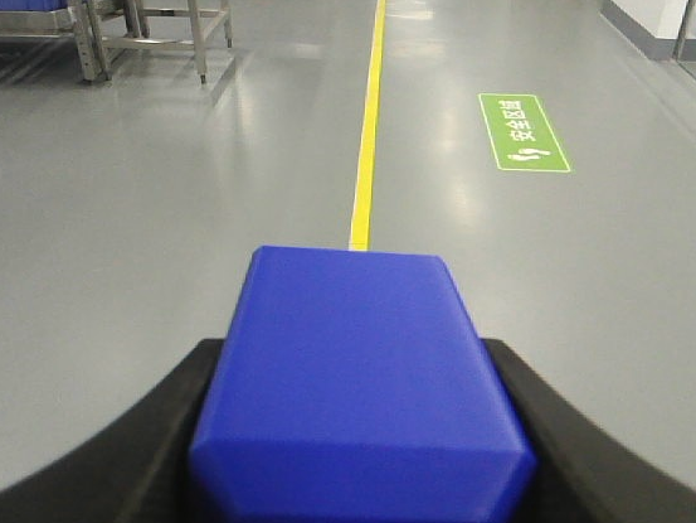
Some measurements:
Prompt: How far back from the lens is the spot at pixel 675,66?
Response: The spot at pixel 675,66 sits about 316.5 centimeters away.

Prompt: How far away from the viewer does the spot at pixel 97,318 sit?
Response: Depth: 158.5 centimeters.

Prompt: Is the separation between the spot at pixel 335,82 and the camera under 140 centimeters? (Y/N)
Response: N

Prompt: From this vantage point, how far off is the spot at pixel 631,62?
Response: Maybe 321.4 centimeters.

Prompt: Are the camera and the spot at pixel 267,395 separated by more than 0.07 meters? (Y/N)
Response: Y

